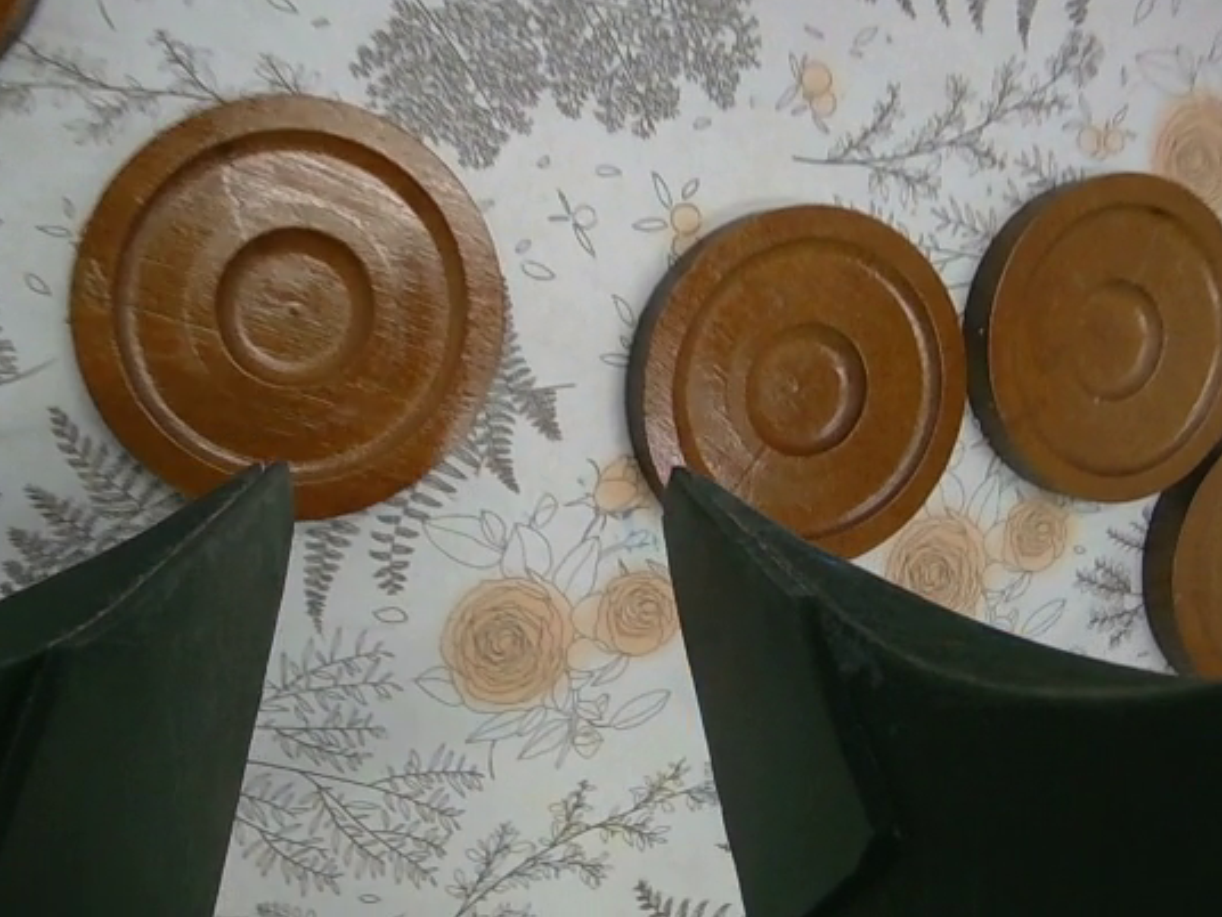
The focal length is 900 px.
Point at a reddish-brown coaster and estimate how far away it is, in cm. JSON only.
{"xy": [288, 283], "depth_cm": 23.4}
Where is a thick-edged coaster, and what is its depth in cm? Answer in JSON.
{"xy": [1100, 345], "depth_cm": 29.5}
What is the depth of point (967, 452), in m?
0.29
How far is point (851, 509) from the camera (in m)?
0.27
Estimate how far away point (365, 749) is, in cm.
25.3
